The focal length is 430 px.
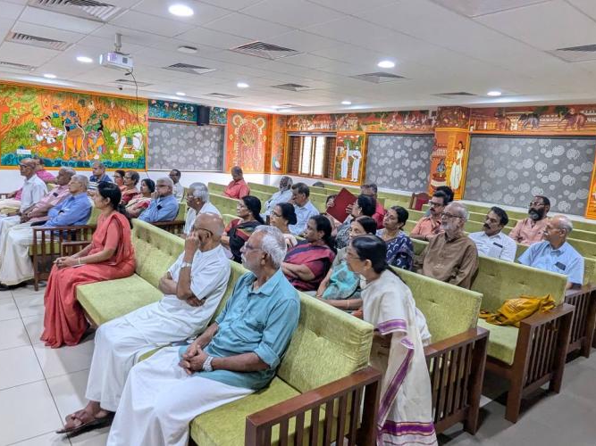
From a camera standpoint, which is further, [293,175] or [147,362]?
[293,175]

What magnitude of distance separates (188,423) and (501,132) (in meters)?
7.46

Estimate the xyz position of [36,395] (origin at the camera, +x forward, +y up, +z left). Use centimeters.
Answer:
(259, -105, 159)

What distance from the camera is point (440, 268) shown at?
10.4 ft

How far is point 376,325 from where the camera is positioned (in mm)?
2016

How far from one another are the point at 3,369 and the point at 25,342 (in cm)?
41

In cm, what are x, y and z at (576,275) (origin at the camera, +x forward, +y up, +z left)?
(343, -41, -221)

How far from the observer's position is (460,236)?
10.4ft

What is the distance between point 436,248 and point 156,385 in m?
2.24

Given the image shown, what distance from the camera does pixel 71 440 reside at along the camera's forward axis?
223 cm

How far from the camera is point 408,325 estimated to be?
6.52ft

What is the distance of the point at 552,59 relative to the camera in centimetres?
414

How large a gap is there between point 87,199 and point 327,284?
3001 mm

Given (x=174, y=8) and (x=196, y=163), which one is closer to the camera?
(x=174, y=8)

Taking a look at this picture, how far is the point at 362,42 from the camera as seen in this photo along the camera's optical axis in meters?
3.95

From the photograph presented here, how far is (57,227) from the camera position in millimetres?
4304

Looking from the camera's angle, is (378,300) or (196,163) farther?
(196,163)

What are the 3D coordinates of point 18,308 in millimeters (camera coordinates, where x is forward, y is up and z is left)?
(3893, -780, 2556)

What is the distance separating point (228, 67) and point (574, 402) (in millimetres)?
5083

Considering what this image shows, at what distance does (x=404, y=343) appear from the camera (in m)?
1.90

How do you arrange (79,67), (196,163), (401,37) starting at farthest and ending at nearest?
(196,163)
(79,67)
(401,37)

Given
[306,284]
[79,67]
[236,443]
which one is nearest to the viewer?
[236,443]

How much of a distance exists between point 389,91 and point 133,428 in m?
6.09
